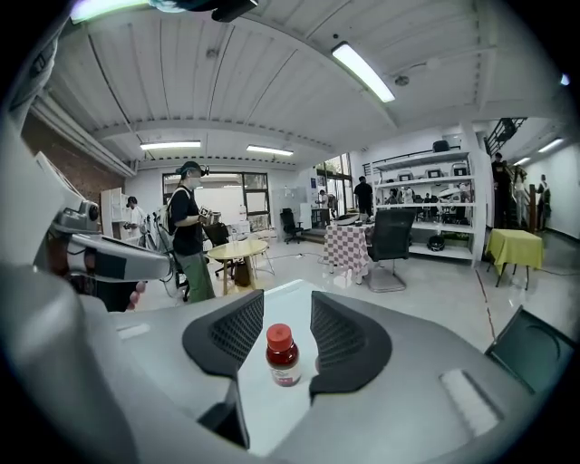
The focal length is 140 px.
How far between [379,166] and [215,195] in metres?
4.780

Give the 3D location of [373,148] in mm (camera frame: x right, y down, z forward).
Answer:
(3854, -3623, 5164)

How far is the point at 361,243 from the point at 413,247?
5.545ft

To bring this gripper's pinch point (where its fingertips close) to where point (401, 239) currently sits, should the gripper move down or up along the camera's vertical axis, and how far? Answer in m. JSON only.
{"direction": "down", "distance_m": 0.085}

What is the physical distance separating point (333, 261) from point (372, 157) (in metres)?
5.915

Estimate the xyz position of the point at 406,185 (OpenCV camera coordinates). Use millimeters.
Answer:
(2409, -872, 2253)

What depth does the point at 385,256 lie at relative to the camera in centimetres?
136.8

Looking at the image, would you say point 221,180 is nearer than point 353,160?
Yes

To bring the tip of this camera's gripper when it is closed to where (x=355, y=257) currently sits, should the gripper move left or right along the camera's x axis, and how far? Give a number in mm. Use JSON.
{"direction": "right", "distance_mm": 866}

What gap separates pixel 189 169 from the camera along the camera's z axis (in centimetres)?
104.2

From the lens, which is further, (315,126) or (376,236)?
(315,126)

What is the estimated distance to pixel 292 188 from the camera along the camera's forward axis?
5.021 m

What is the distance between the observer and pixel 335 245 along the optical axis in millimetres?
1940

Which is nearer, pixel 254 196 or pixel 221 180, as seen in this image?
pixel 221 180

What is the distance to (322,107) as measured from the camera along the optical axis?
199.7cm

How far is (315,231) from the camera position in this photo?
4905 millimetres

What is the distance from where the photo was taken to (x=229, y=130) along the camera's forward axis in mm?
2238

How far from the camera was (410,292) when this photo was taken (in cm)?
124.4

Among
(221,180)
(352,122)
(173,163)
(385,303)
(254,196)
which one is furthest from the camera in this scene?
(254,196)

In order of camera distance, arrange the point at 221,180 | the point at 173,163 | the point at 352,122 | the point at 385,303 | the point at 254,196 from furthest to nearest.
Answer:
the point at 254,196 > the point at 221,180 > the point at 173,163 > the point at 352,122 > the point at 385,303

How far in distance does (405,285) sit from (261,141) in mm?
4161

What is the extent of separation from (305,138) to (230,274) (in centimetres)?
360.4

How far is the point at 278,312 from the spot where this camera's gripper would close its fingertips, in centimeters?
26.3

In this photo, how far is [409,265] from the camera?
183.1 cm

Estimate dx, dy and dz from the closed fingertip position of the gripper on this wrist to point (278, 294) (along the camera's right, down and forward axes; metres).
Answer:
(-0.024, 0.147, 0.277)

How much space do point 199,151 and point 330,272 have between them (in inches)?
172.19

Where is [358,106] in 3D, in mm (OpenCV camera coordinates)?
(1277, -2236, 1879)
